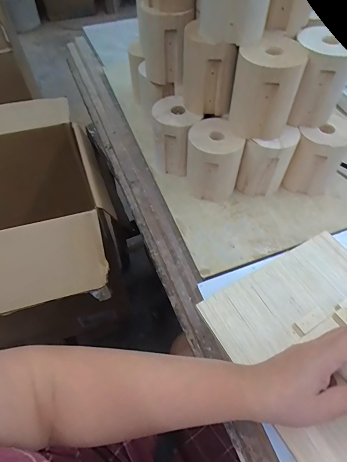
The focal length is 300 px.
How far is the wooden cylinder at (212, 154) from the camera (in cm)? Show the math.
Edge pixels: (215, 118), (215, 201)
Physical span ≈ 12.8 cm
Span in the image = 201 - 118 = 83 px
Depth = focal length × physical span / span in the image = 300 × 12.8 / 83 = 46.3 cm
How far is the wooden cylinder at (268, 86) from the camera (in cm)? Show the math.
Edge pixels: (280, 34), (245, 138)
Physical span ≈ 14.4 cm
Span in the image = √((280 - 245)² + (138 - 34)²) = 110 px
Depth = focal length × physical span / span in the image = 300 × 14.4 / 110 = 39.3 cm
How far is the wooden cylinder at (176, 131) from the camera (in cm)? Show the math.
Edge pixels: (181, 96), (160, 171)
Physical span ≈ 12.7 cm
Span in the image = √((181 - 160)² + (171 - 96)²) = 78 px
Depth = focal length × physical span / span in the image = 300 × 12.7 / 78 = 48.8 cm
